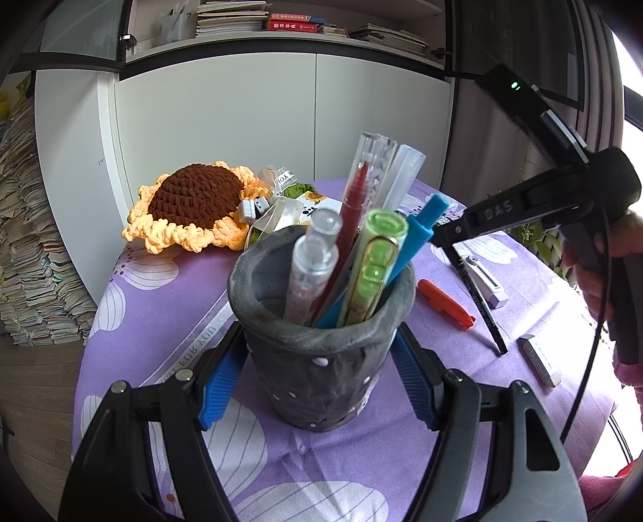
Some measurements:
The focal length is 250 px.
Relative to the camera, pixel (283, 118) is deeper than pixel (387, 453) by 438 millimetres.
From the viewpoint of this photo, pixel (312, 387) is 81 millimetres away.
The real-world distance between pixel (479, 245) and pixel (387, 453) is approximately 299 millimetres.
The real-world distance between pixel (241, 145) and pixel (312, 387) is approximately 612 millimetres.
